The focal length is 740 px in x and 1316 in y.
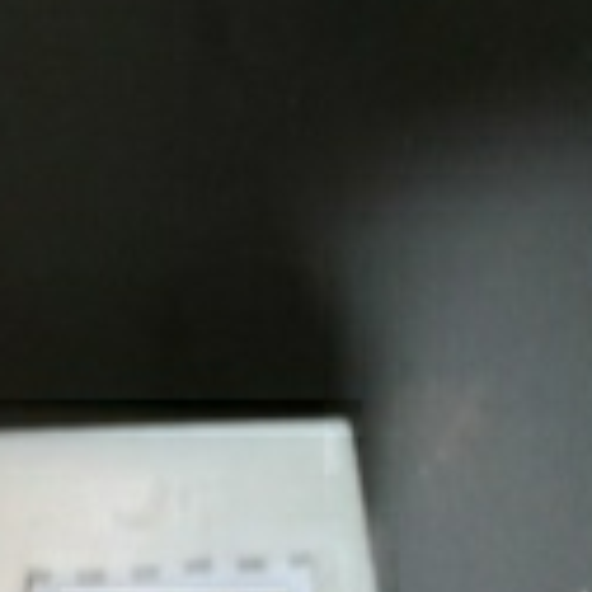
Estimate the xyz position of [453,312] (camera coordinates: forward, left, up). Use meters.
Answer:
(0.094, -0.020, -0.001)

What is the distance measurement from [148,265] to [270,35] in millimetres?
21

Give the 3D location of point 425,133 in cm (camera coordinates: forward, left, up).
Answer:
(8.9, -1.5, 1.1)

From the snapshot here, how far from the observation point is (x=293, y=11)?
84 millimetres

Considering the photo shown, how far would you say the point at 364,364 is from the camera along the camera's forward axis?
9.5 centimetres

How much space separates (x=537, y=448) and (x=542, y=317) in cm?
1.1

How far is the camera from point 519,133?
0.295 ft

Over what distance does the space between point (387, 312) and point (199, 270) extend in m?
0.024

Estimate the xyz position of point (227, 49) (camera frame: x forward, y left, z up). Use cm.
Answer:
(8.5, 0.8, 1.6)

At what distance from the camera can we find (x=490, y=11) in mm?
86

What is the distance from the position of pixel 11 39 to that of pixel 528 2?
58mm

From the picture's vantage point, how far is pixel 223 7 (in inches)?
3.30

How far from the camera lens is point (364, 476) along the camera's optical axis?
3.87 inches

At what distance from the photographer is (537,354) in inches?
3.80

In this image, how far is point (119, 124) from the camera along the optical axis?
0.085 meters

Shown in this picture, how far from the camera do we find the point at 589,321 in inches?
3.78

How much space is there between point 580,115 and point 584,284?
0.012 meters
